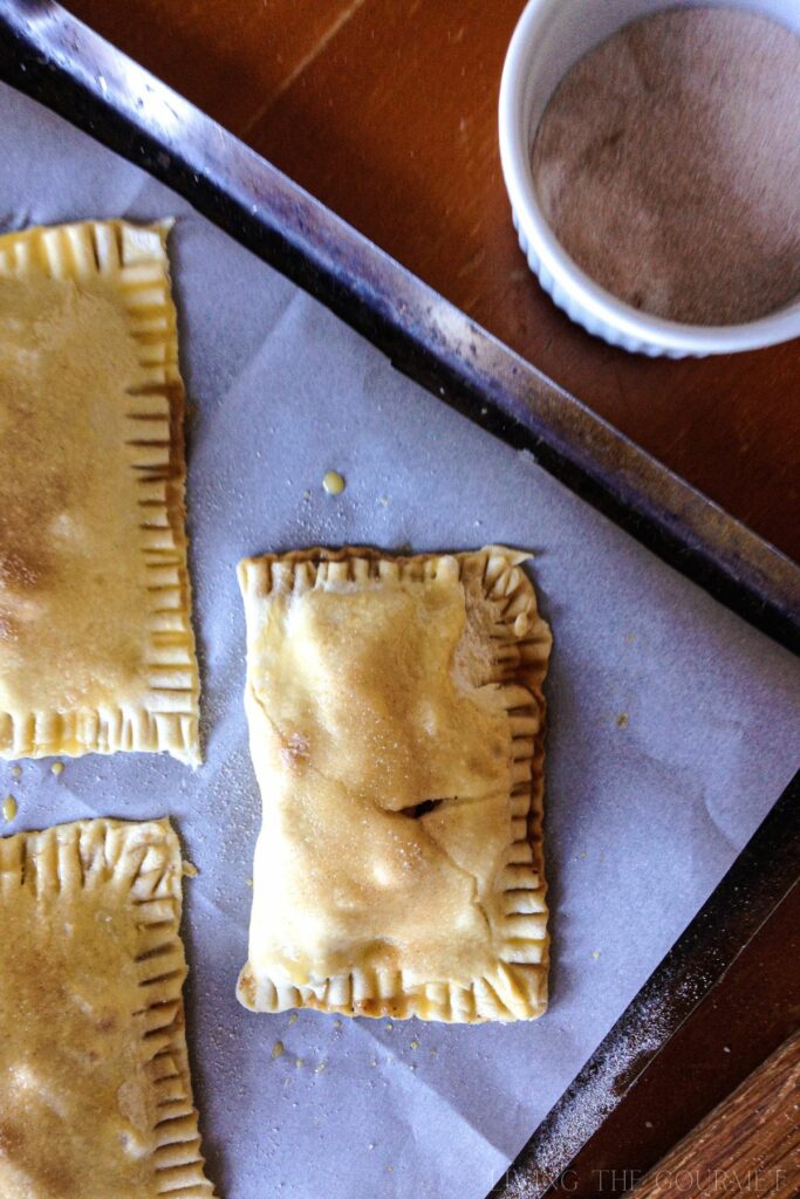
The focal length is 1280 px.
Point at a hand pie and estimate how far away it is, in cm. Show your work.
Position in the image: (396, 785)
Edge pixels: (389, 557), (407, 1014)
Apparent size = sqrt((407 - 389)^2 + (1014 - 557)^2) = 457 px
True size ≈ 11.7 cm
Distance from the camera = focal length * true size / apparent size = 1280 * 11.7 / 457 = 32.8 cm
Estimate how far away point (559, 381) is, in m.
0.318
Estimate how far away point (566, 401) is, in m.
0.318
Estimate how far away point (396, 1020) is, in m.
0.344
